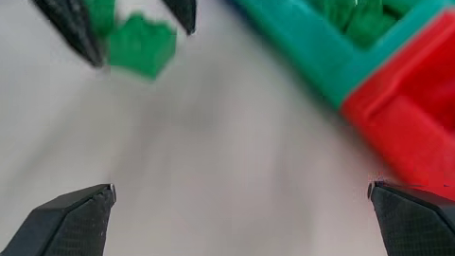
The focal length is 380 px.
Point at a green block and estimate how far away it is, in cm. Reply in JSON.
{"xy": [142, 45], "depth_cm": 21.3}
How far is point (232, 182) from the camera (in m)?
0.186
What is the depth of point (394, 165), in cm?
18.5
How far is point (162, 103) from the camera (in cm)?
21.1
